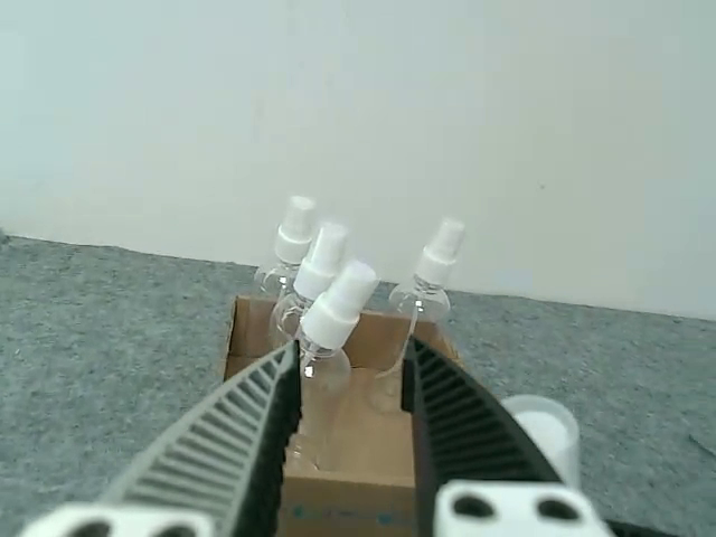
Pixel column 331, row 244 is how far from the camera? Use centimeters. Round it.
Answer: 31
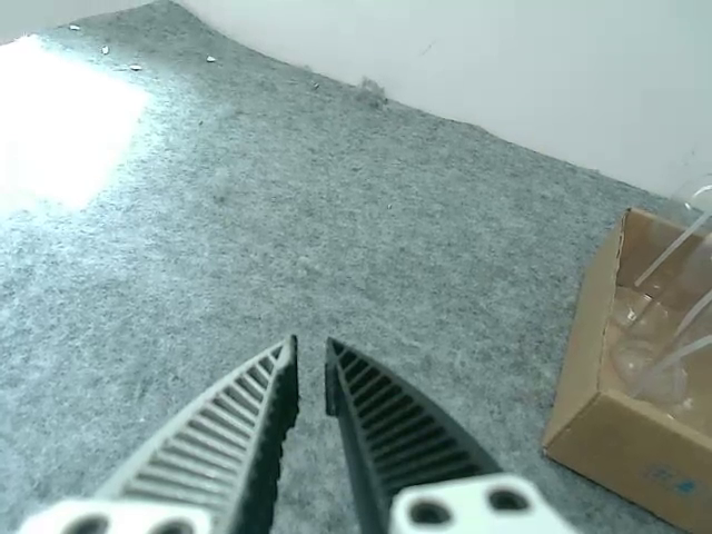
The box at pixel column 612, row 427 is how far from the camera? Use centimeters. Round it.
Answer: 19
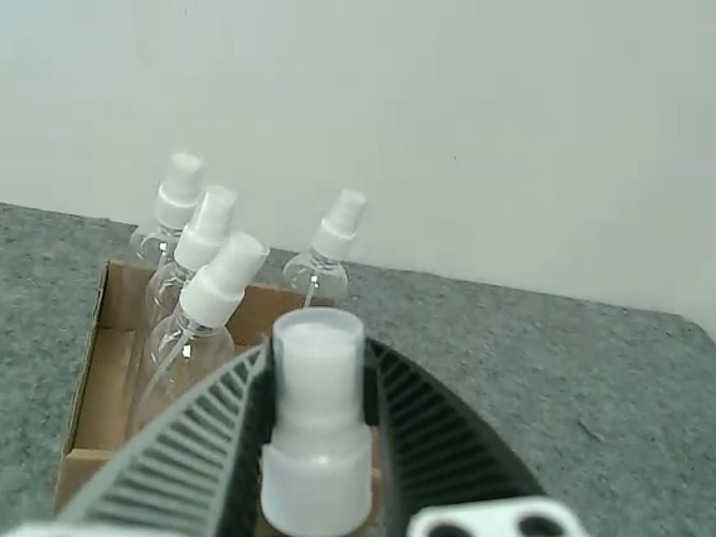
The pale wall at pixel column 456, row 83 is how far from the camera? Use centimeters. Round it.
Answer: 58
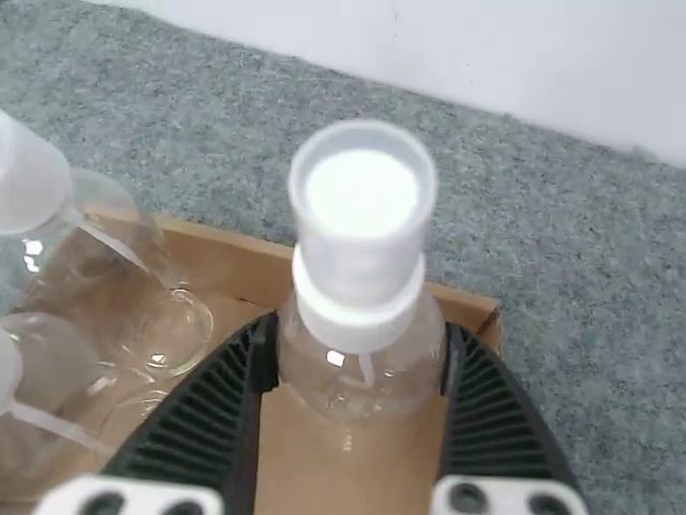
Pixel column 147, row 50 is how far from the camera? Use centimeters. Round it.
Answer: 34
